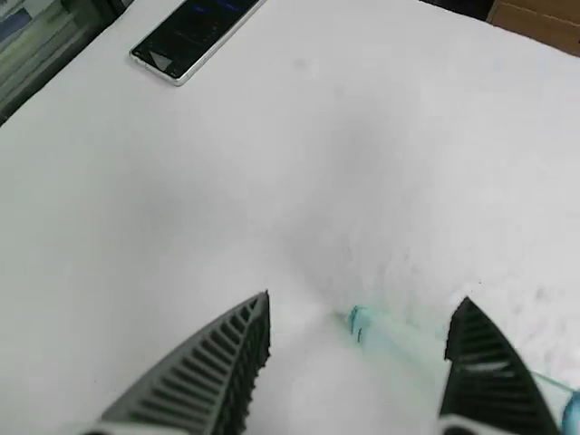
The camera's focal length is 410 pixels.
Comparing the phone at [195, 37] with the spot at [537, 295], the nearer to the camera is the spot at [537, 295].
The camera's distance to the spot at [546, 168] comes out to 353 mm.
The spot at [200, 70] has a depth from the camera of 384 mm.
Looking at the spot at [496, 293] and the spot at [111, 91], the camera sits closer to the spot at [496, 293].
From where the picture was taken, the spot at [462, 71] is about 378 mm away.
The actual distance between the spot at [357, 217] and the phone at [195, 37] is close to 227 mm.
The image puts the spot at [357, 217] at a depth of 346 mm.
